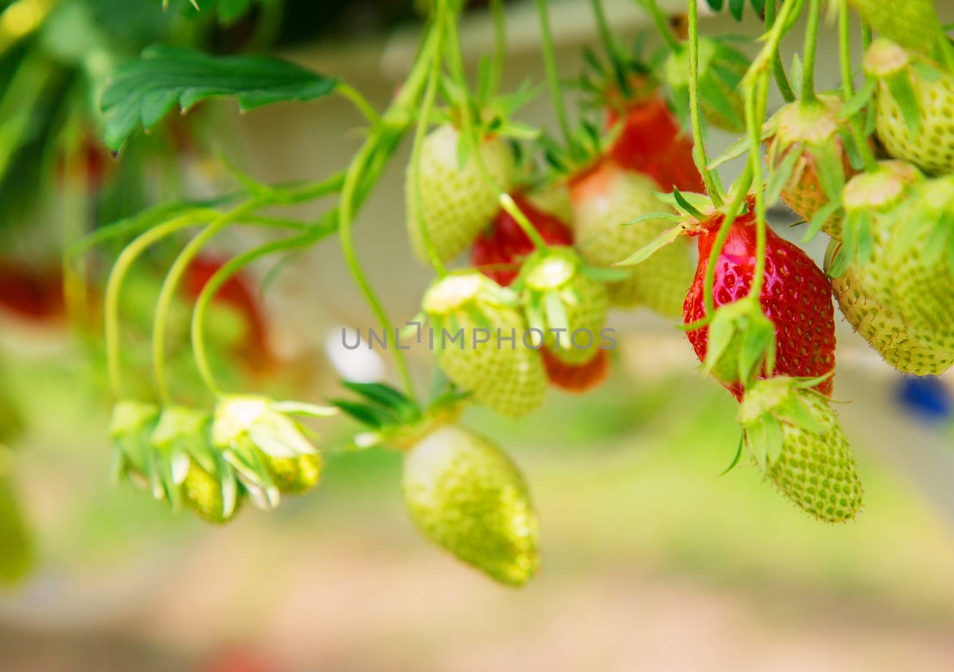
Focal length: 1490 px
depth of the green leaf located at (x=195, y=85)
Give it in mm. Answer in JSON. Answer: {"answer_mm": 320}
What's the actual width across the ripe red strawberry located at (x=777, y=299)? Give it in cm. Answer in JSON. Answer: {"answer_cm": 4}
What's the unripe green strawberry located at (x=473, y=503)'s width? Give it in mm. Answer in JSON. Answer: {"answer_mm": 25}
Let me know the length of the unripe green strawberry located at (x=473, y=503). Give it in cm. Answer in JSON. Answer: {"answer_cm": 4}
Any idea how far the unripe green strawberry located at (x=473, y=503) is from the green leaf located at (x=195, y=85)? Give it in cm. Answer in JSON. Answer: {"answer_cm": 11}
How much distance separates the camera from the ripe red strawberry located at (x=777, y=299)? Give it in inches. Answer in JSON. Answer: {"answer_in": 11}
